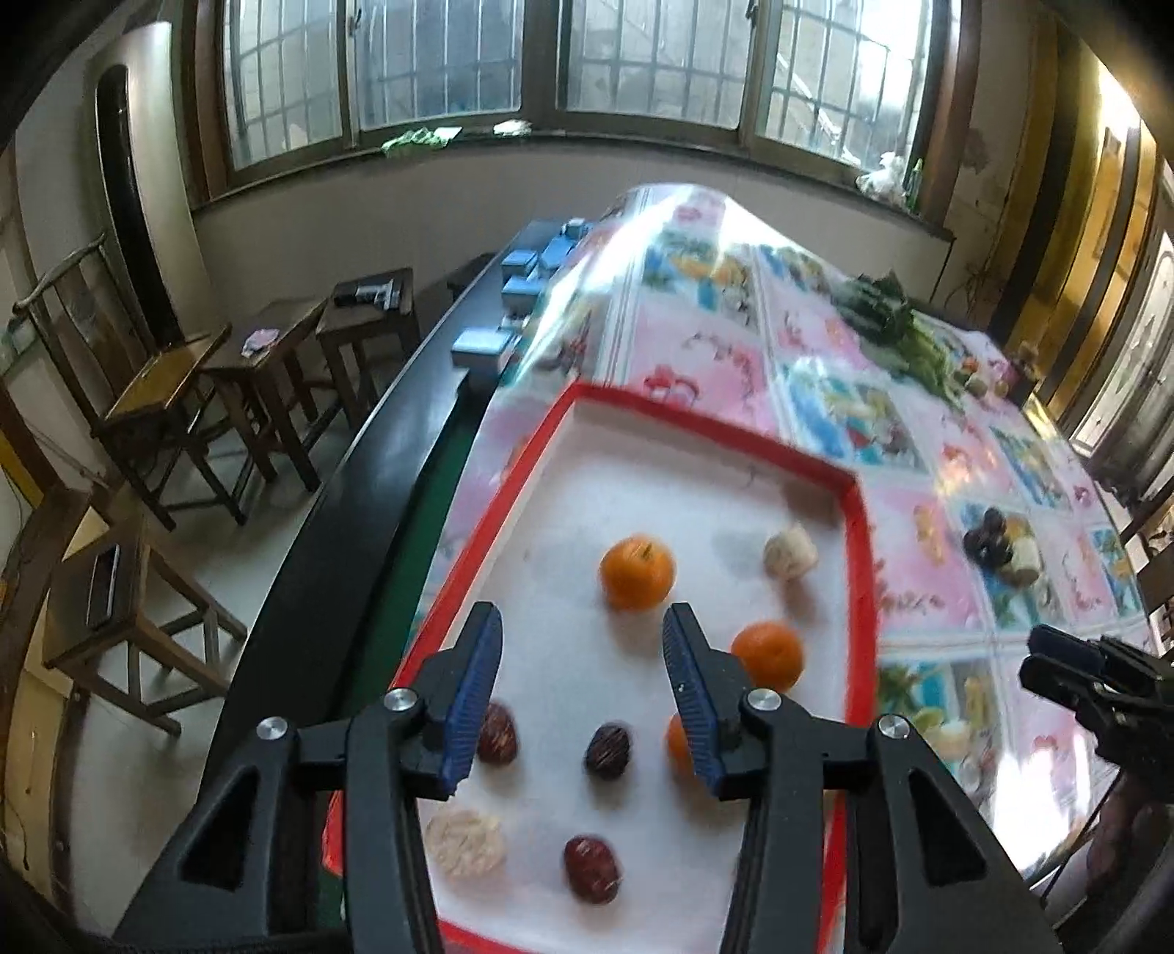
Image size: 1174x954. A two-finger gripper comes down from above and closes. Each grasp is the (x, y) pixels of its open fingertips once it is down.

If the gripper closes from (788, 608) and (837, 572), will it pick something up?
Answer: No

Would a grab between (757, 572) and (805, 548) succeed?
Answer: Yes

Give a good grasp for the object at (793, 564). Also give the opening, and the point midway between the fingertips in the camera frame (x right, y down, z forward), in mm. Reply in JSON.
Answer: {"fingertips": [[760, 533], [814, 586]], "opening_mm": 45, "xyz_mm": [117, 36, 237]}

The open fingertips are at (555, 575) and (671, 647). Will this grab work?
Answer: No

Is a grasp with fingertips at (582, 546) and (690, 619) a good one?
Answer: Yes

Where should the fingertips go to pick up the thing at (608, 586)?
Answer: [[579, 566], [688, 605]]

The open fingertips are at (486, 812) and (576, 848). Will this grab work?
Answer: No

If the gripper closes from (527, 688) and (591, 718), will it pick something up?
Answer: No

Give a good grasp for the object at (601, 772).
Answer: [[565, 735], [649, 769]]

